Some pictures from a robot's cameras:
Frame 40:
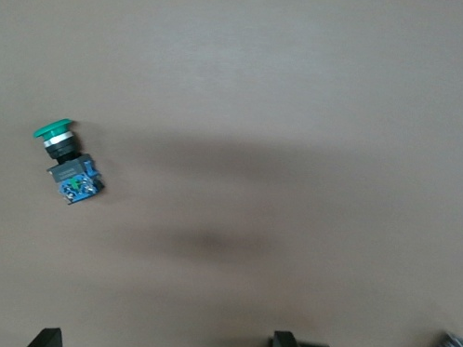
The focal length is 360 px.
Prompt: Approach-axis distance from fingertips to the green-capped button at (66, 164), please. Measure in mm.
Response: approx. 193 mm

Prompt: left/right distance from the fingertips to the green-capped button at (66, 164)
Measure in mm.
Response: 111 mm to the left

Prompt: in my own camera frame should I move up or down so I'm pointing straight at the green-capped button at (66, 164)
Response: up

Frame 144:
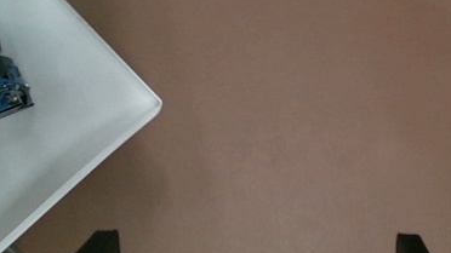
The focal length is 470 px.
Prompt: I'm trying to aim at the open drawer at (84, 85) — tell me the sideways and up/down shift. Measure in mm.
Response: 151 mm to the left and 27 mm up

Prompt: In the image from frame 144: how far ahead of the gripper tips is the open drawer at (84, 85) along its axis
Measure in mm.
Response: approx. 210 mm

